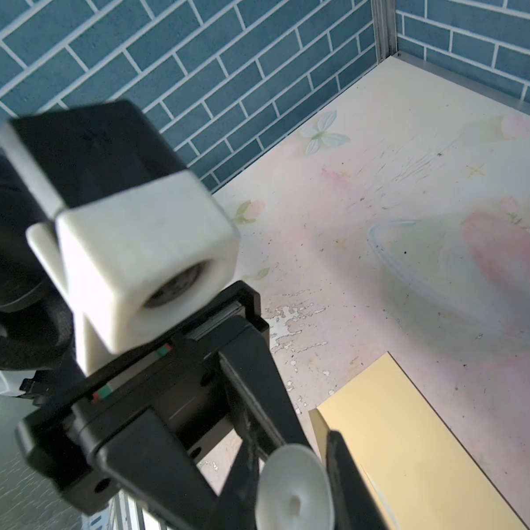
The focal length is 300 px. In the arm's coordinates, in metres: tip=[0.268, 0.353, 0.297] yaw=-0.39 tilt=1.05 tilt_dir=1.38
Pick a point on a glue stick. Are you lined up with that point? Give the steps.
Glue stick: pixel (294, 493)
Going straight down, the gripper lands at: (286, 448)
Offset right in the picture ≈ 0.006 m
Offset up in the picture ≈ -0.010 m
Picture right, in the arm's axes = (cos(yaw), sin(yaw)) = (cos(-0.39), sin(-0.39)) = (0.925, -0.380)
Picture up, in the arm's axes = (-sin(yaw), cos(yaw)) = (0.380, 0.925)
Move = offset right × picture right + offset up × picture up = 0.006 × (0.925, -0.380) + (-0.010) × (0.380, 0.925) = (0.002, -0.012) m
New position = tip + move = (0.268, 0.353) + (0.002, -0.012) = (0.270, 0.341) m
Distance to move = √(0.002² + (-0.012)²) = 0.012 m
Lined up (within 0.02 m)? 0.012 < 0.02, so yes
